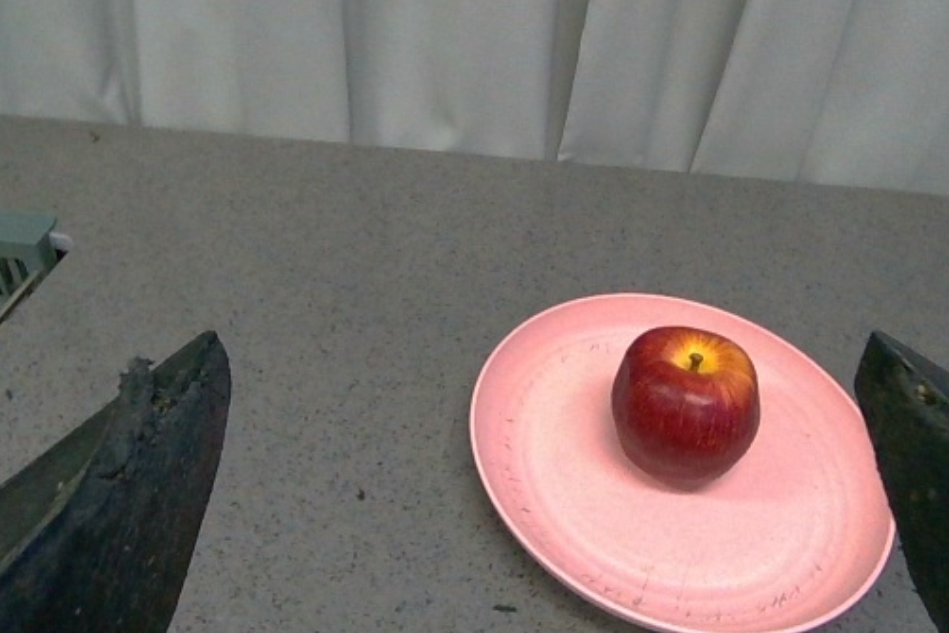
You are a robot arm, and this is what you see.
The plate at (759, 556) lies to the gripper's right.
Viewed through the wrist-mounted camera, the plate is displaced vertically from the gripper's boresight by 27.1cm down.
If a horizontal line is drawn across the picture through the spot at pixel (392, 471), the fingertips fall above it.
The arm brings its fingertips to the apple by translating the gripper 9.9cm to the right, 19.7cm down and 20.2cm forward.
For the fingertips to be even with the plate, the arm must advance 16.4cm.
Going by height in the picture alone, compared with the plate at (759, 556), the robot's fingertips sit higher.
